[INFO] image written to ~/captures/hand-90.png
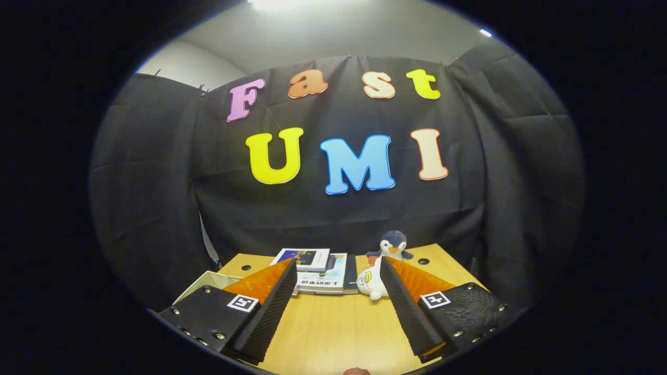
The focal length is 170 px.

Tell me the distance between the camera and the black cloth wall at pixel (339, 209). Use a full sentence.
Looking through the camera, the black cloth wall at pixel (339, 209) is about 34.3 inches away.
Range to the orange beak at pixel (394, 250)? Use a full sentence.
Along the camera's viewing axis, the orange beak at pixel (394, 250) is 22.4 inches out.
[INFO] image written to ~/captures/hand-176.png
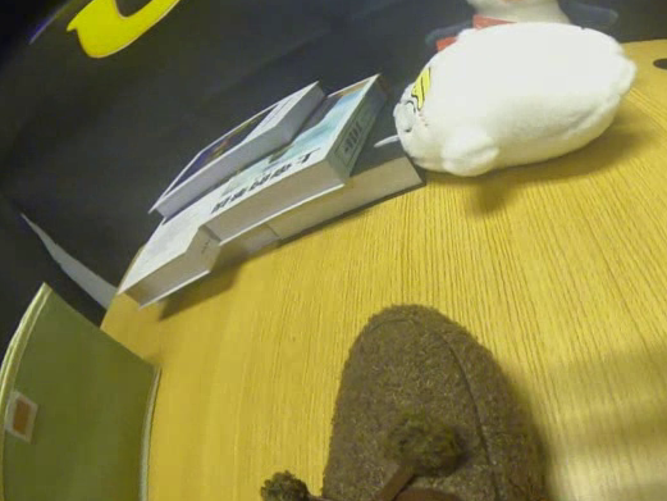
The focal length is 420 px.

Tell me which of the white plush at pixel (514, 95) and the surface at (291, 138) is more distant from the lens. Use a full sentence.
Of the two, the white plush at pixel (514, 95) and the surface at (291, 138), the farther is the surface at (291, 138).
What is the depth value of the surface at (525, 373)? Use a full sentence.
Relative to the camera, the surface at (525, 373) sits at a depth of 7.3 inches.
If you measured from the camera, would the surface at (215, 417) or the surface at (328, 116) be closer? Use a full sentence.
Between the surface at (215, 417) and the surface at (328, 116), the one more in the foreground is the surface at (215, 417).
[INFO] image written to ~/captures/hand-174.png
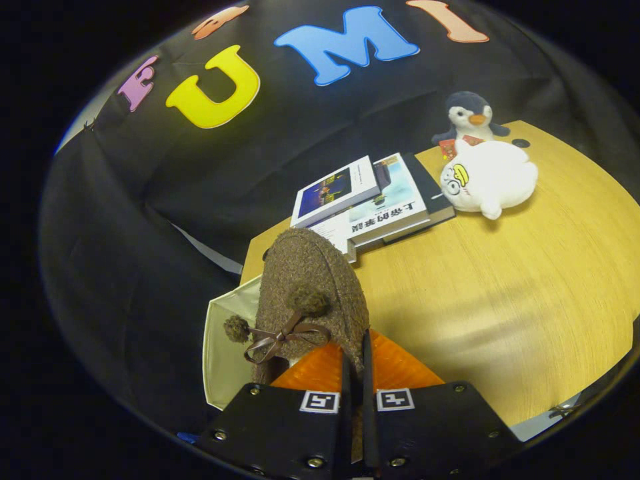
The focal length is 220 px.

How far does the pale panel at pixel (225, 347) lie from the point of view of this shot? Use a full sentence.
In this image, the depth of the pale panel at pixel (225, 347) is roughly 14.9 inches.
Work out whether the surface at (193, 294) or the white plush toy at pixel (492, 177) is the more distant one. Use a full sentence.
Ranking the surface at (193, 294) and the white plush toy at pixel (492, 177) by depth, the farther comes out as the surface at (193, 294).
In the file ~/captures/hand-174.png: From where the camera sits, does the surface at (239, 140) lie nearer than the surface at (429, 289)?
no
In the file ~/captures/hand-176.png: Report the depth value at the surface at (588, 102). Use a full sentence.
Measured from the camera, the surface at (588, 102) is 9.2 inches away.
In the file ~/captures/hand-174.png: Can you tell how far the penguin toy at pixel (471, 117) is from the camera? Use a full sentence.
The penguin toy at pixel (471, 117) has a depth from the camera of 11.3 inches.
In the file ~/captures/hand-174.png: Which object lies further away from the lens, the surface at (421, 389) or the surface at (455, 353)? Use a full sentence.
Of the surface at (421, 389) and the surface at (455, 353), the more remote from the camera is the surface at (455, 353).
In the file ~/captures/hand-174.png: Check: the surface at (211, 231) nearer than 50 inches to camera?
yes
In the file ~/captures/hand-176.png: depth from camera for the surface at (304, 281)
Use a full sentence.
Looking through the camera, the surface at (304, 281) is about 14.4 inches away.
